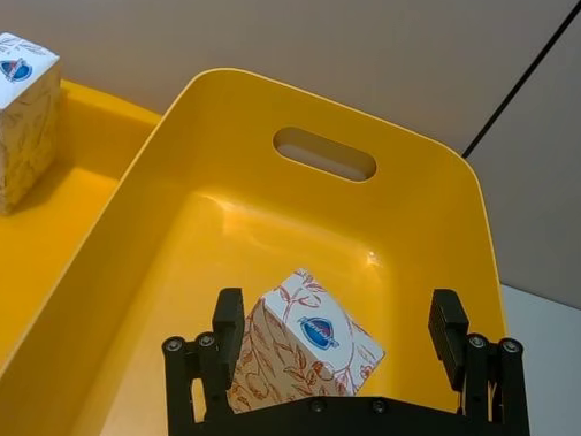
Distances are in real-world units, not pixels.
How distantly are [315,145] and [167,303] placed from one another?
0.509 feet

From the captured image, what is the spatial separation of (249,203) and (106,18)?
0.547 feet

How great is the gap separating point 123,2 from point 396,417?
0.934 ft

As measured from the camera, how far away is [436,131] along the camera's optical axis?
315 mm

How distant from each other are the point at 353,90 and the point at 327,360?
0.182m

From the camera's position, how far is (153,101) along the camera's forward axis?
1.102 feet

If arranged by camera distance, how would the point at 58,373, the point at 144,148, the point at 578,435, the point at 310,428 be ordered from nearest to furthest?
the point at 310,428
the point at 58,373
the point at 144,148
the point at 578,435

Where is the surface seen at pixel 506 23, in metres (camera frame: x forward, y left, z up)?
(0.252, -0.125, 0.112)

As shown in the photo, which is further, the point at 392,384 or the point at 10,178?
the point at 392,384

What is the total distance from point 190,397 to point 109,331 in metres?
0.156

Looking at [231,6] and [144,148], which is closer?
[144,148]

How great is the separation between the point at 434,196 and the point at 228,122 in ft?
0.530

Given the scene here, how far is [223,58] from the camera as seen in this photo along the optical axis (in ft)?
0.988

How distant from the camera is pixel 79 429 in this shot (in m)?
0.248

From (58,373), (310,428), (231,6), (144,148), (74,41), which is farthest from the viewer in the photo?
(74,41)

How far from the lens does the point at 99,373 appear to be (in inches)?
10.51

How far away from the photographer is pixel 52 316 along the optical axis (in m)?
0.181

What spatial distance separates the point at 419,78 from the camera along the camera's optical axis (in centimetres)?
28.8

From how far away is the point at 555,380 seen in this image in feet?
1.216

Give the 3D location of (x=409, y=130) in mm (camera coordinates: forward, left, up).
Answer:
(314, -83, 62)

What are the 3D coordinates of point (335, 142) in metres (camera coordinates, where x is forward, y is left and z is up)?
(0.336, -0.034, 0.057)

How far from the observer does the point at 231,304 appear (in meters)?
0.161

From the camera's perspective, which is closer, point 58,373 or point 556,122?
point 58,373
